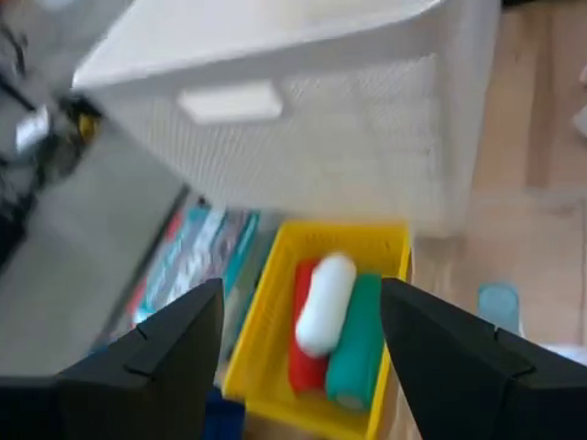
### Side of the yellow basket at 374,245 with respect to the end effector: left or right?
right

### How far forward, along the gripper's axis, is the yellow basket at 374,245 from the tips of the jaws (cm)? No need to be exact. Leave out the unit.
20

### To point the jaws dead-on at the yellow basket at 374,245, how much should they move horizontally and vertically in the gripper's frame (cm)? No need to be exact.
8 to the right, 7 down

